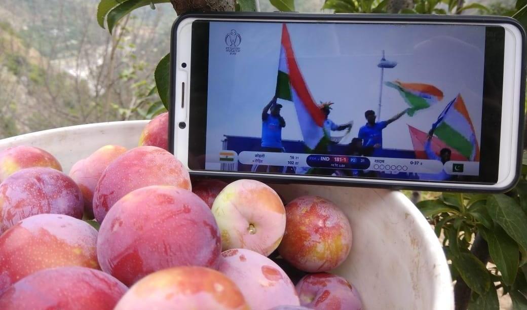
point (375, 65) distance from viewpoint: 24.6 cm
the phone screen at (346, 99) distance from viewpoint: 24.8 cm
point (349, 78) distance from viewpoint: 24.7 cm
